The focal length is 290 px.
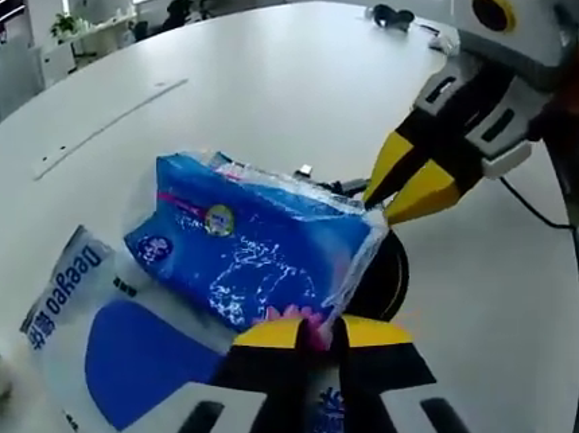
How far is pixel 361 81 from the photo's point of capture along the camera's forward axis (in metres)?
0.40

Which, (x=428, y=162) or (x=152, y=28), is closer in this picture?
(x=428, y=162)

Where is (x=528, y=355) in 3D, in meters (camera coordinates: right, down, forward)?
(0.152, 0.096, 0.120)

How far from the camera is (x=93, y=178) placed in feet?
0.82

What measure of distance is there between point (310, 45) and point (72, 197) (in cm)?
55.9

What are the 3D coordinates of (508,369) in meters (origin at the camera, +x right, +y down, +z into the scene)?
(0.132, 0.099, 0.118)

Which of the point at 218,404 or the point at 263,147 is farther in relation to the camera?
the point at 263,147

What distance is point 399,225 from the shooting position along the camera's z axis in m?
0.20

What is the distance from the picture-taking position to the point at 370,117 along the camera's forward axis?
315 millimetres

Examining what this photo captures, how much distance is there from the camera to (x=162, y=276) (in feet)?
0.48

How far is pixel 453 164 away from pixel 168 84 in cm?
45.0

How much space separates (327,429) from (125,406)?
104mm

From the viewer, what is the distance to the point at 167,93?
384 millimetres

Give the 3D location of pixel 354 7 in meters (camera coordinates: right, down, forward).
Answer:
(0.349, -1.186, 1.269)

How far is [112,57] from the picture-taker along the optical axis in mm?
650

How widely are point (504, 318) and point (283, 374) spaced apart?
162mm

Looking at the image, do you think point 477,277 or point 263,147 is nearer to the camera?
point 477,277

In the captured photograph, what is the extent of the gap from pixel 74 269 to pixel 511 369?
0.29 m

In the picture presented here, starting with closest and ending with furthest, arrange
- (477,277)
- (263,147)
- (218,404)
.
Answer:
(218,404) < (477,277) < (263,147)

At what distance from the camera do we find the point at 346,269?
126mm

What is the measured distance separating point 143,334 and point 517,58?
0.852 feet

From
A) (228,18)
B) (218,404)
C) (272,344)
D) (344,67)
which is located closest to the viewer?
(218,404)

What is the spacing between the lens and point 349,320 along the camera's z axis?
0.344 ft
